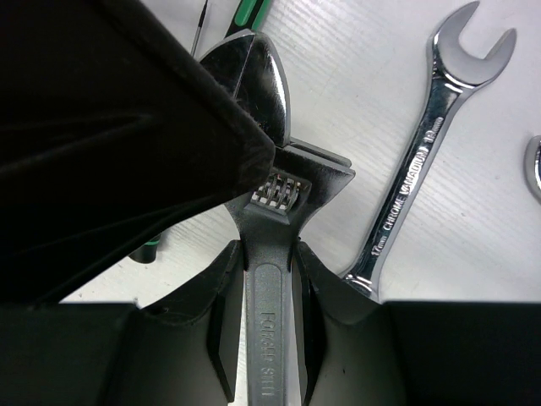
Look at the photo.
So how far is the silver wrench at pixel x=418, y=161 from pixel x=204, y=276 (m)? Digits only.
0.131
So how far is pixel x=173, y=208 from the adjustable wrench at pixel x=269, y=338 (m)? Digits only.
0.116
So how far is pixel x=518, y=215 from pixel x=449, y=100 (m)? Digits only.
0.076
So how far is pixel x=481, y=361 from pixel x=281, y=221 (m)? Digits only.
0.100
Tell me the distance from the viewpoint to pixel x=204, y=276. Use m. Digits only.
0.099
Which is farther away in this picture, pixel x=299, y=270 or the adjustable wrench at pixel x=269, y=338?
adjustable wrench at pixel x=269, y=338
I need the depth offset of pixel x=281, y=221 relative to pixel x=481, y=361, please. Use m. Digits only.
0.099
Estimate the distance between the camera and the silver wrench at pixel x=418, y=161. Use m. Digits only.
0.175
